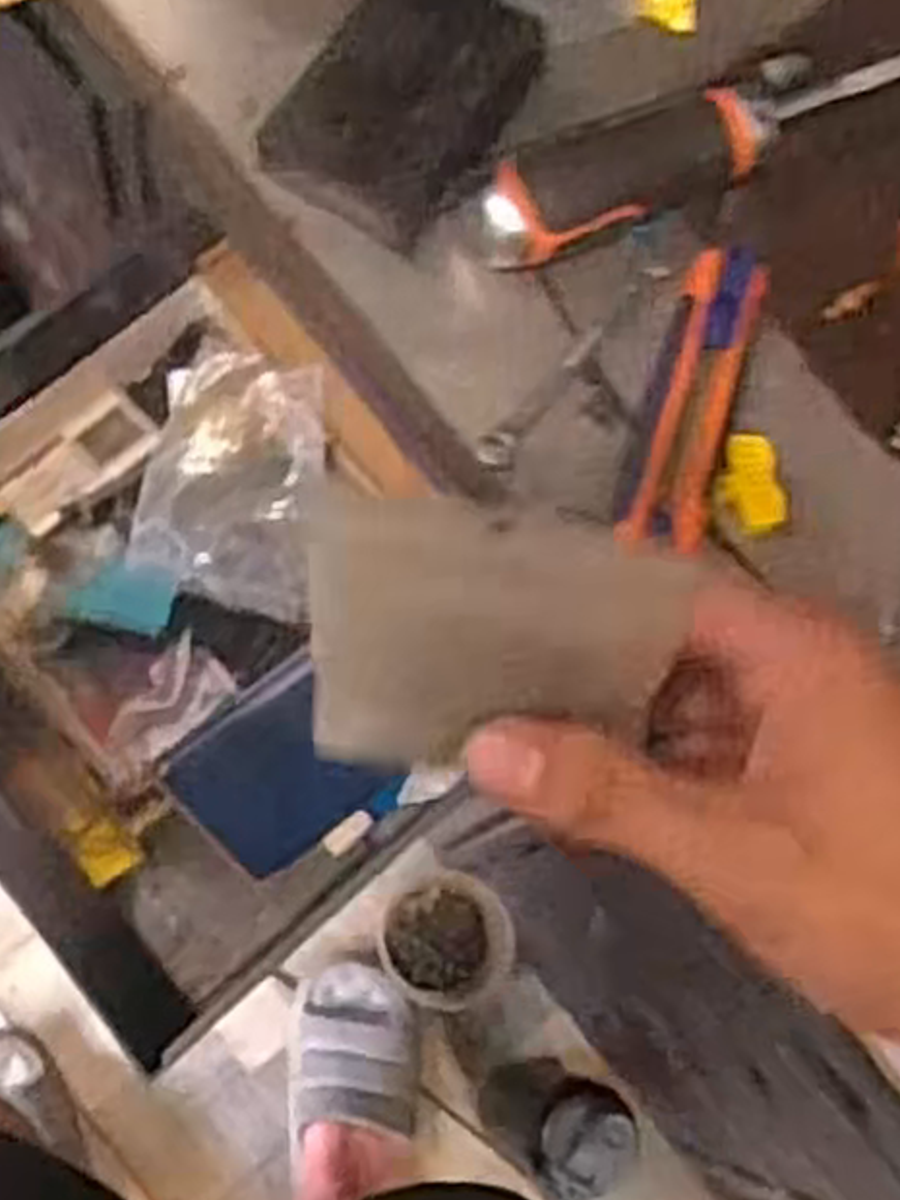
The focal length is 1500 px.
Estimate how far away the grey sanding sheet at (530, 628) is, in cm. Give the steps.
Opposite edges: (306, 585), (707, 585)
Actual span ≈ 8.7 cm
Span in the image = 707 − 306 = 401 px
Depth = focal length × actual span / span in the image = 1500 × 8.7 / 401 = 32.5 cm
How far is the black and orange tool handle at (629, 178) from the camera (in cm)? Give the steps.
Opposite edges: (480, 236), (773, 115)
Actual span ≈ 11.6 cm
Span in the image = √((773 − 480)² + (236 − 115)²) = 317 px
Depth = focal length × actual span / span in the image = 1500 × 11.6 / 317 = 54.9 cm
